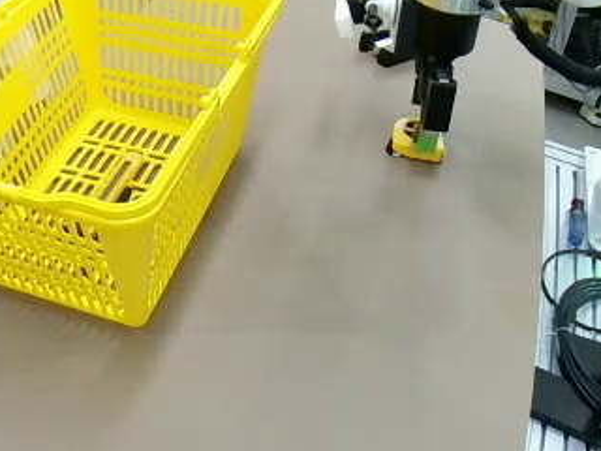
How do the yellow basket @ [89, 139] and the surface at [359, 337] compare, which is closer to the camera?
The surface at [359, 337].

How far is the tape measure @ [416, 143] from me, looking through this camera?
Approx. 76.9 cm.

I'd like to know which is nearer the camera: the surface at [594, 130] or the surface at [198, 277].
The surface at [198, 277].

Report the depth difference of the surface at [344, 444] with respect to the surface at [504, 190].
Approx. -23.6 cm.

